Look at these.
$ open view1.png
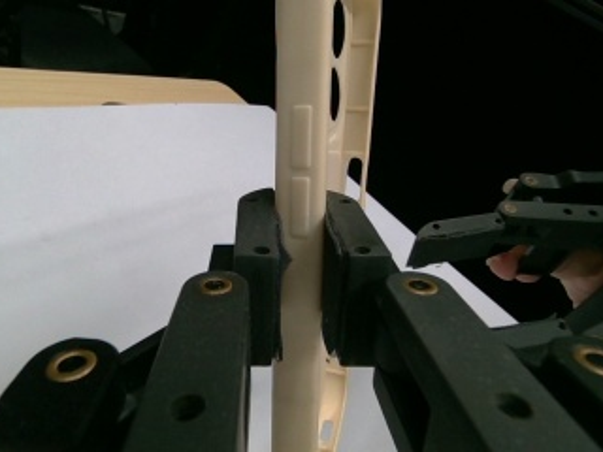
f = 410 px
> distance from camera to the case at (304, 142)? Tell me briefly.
Around 92 mm.
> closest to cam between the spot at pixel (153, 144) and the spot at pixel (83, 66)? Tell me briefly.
The spot at pixel (153, 144), I think.
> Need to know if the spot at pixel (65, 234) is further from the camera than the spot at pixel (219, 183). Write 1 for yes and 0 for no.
0
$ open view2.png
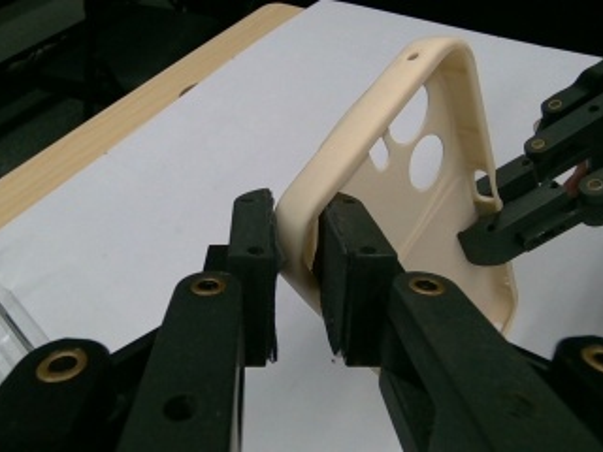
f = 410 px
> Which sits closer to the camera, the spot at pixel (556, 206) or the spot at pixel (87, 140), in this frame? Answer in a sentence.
The spot at pixel (556, 206) sits closer.
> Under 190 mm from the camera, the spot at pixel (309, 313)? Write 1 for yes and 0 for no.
0
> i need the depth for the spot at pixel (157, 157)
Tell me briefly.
Close to 401 mm.
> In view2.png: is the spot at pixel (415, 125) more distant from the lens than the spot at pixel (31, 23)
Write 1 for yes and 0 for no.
0
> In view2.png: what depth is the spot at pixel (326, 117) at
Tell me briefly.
Estimated at 424 mm.
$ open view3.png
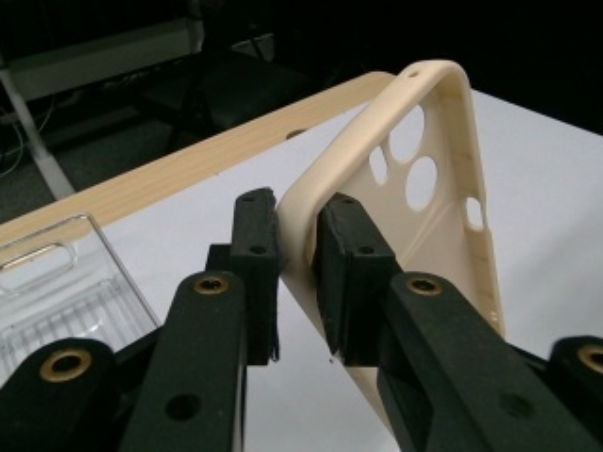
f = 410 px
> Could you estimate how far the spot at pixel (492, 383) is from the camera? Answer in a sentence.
It's roughly 55 mm from the lens.
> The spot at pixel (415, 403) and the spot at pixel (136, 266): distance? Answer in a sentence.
It's about 319 mm.
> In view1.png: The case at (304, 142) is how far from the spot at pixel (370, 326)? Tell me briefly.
roughly 42 mm
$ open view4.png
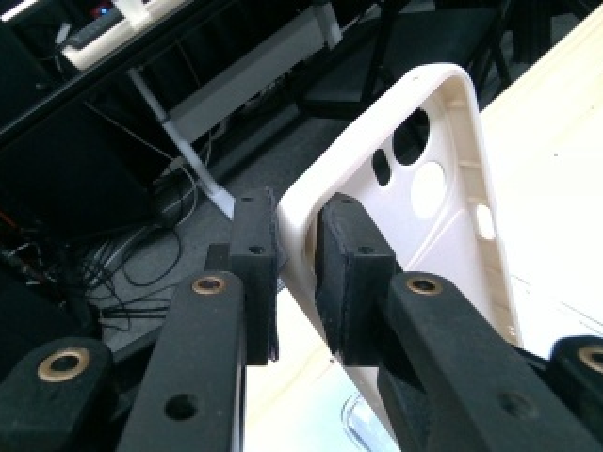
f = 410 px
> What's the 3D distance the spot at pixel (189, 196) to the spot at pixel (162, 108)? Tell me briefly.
~458 mm
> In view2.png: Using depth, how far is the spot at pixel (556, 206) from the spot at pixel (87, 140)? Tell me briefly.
roughly 463 mm
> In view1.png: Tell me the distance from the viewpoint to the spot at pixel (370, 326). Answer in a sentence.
It's roughly 86 mm from the lens.
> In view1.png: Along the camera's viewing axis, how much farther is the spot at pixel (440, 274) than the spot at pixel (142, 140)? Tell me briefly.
Approximately 128 mm.
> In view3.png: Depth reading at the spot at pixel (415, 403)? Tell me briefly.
Around 71 mm.
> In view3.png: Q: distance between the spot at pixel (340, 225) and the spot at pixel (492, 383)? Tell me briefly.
roughly 45 mm
